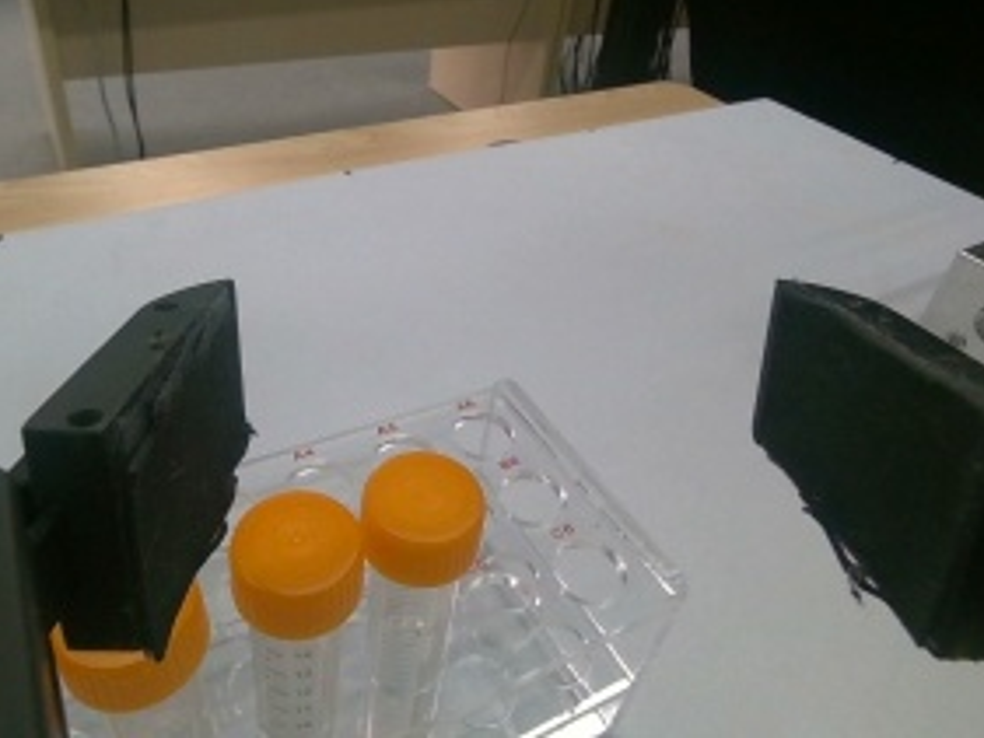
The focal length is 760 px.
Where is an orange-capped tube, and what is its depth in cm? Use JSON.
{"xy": [295, 536], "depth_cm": 11.8}
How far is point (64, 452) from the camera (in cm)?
6.6
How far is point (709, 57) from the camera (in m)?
1.503
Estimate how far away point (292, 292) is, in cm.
37.4
